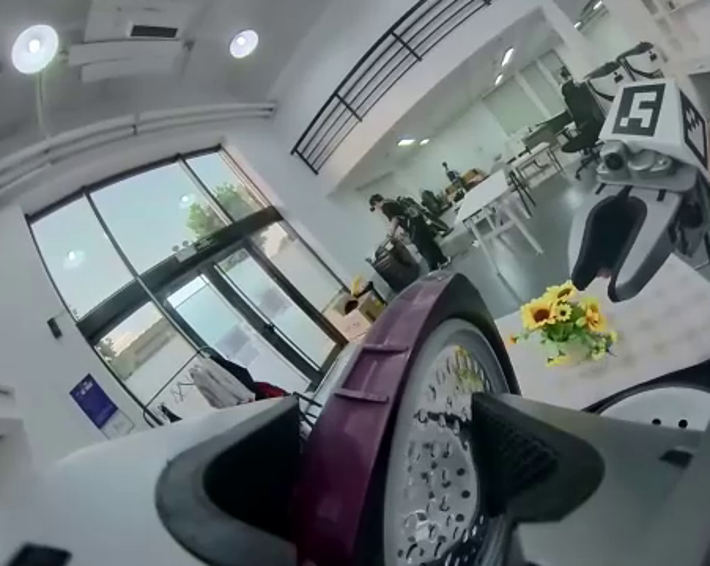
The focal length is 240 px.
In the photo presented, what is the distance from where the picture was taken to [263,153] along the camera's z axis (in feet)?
14.150

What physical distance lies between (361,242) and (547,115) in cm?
716.0

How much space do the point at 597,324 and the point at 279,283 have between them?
386.2 centimetres

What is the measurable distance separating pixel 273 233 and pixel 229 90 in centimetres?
301.8

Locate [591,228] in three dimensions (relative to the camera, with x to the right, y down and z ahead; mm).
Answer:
(207, -49, 147)

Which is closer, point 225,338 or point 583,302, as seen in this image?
point 583,302

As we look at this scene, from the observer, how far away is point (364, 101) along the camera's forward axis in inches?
145.02

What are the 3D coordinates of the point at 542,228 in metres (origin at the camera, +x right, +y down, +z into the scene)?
(2.151, -0.644, 2.212)

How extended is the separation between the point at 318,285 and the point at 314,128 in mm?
3187

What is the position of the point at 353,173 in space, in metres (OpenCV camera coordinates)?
(-0.075, -2.387, 4.934)

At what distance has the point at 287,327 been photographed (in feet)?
11.749

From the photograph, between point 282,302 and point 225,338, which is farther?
point 282,302

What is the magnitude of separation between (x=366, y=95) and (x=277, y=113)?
2.080 m

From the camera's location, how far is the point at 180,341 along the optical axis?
99.37 inches

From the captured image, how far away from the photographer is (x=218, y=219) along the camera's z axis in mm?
3578

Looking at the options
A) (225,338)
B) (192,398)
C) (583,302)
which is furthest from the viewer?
(225,338)

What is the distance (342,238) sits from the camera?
4.772 metres

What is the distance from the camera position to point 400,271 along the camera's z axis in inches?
160.46

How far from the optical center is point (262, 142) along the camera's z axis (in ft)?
14.392

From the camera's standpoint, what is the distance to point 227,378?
2.219 metres

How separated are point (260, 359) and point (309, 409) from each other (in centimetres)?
93.8

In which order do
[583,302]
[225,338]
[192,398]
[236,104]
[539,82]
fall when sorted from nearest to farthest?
1. [583,302]
2. [192,398]
3. [225,338]
4. [236,104]
5. [539,82]

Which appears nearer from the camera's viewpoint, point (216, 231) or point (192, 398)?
point (192, 398)
